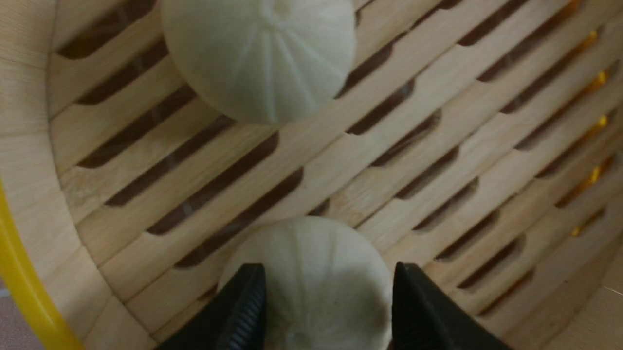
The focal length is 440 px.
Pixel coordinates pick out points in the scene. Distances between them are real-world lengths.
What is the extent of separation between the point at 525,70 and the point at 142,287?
0.15 meters

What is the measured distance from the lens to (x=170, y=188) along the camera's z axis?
5.38 inches

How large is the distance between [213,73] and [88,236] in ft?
0.21

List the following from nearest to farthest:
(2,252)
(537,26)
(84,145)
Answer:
(2,252) < (84,145) < (537,26)

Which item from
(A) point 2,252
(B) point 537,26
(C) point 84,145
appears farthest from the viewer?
(B) point 537,26

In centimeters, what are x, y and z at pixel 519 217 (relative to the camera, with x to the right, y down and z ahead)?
(7.6, 1.4, 16.4)

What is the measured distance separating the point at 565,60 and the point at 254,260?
0.13 m

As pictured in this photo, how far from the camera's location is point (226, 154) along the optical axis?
13.8 centimetres

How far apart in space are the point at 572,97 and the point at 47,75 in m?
0.17

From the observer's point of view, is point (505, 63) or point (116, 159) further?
point (505, 63)

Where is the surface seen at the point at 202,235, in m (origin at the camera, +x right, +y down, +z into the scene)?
(-0.036, 0.018, 0.141)

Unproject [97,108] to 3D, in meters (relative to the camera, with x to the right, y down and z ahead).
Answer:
(-0.063, -0.021, 0.130)

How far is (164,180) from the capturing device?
136mm

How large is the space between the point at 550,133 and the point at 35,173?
168 millimetres

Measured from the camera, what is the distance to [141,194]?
0.14m

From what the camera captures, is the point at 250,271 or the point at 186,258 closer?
the point at 250,271

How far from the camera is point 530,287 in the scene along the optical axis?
16.8 cm

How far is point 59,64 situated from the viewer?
0.13 meters

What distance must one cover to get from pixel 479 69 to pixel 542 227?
0.07 m

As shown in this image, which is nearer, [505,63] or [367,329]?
[367,329]

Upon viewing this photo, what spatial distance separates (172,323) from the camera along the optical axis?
14.2 centimetres

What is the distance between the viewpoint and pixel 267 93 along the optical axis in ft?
0.36

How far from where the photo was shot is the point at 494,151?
0.16 metres
